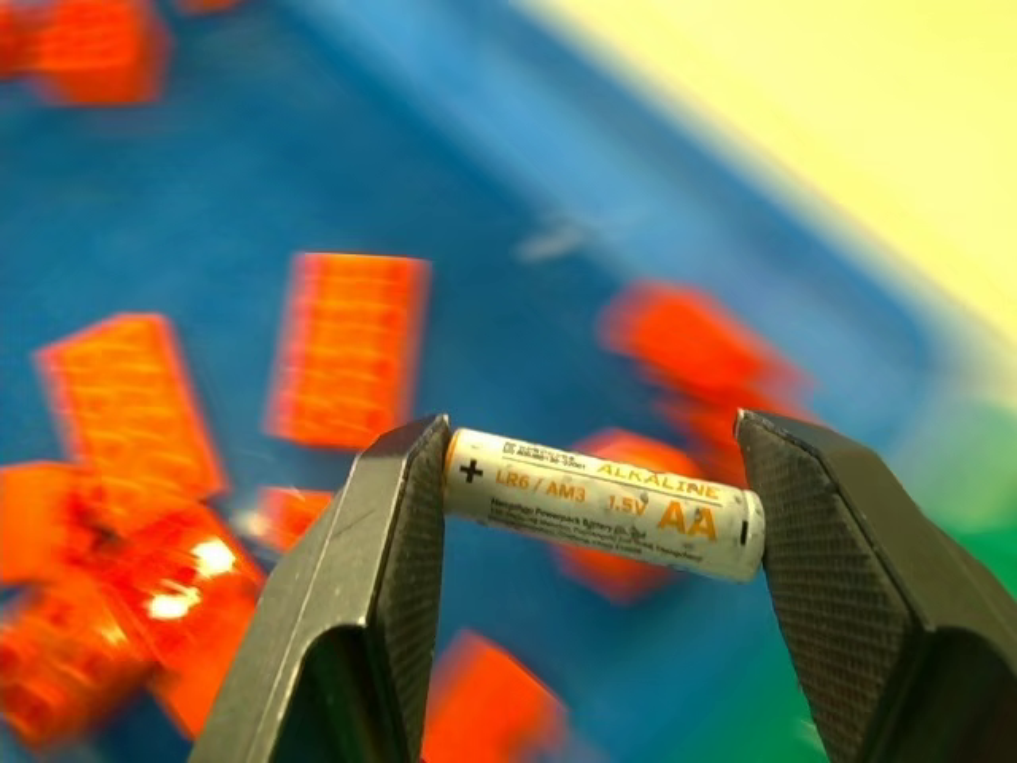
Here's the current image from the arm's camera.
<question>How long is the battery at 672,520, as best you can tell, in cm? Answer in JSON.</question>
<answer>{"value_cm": 4.7}</answer>
